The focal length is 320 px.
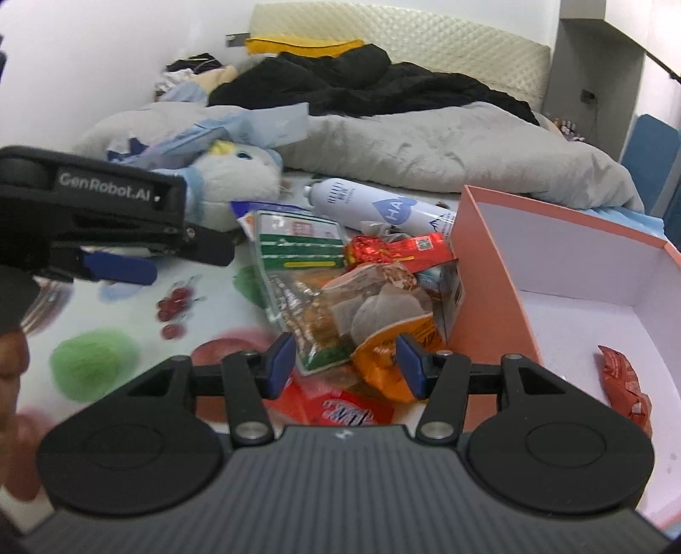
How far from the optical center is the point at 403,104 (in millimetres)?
662

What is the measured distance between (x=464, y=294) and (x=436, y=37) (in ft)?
5.841

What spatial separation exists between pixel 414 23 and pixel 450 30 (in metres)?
0.209

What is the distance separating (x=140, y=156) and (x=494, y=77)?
1.856 meters

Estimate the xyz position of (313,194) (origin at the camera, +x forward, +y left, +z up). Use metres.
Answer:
(0.410, 0.043, 0.093)

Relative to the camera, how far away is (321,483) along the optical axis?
0.043 metres

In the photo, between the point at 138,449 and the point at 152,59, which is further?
the point at 152,59

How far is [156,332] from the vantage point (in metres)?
0.255

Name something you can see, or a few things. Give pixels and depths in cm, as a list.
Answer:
- white spray bottle [374,205]: 37.5 cm
- orange packet [383,363]: 21.2 cm
- blue-and-white plush toy [238,175]: 33.9 cm
- red foil packet [396,252]: 29.9 cm
- pink box [484,263]: 20.7 cm

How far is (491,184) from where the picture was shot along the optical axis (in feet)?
1.634

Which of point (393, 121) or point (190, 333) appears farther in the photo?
point (393, 121)

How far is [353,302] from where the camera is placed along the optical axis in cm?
22.9

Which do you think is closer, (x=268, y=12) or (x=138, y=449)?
(x=138, y=449)

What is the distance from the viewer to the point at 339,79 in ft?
2.207

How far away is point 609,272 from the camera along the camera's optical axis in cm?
30.4

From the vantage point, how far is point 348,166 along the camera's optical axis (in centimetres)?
51.6

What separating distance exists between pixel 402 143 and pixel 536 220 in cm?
30.5

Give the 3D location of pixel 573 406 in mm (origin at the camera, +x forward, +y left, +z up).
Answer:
(54, -53, -33)
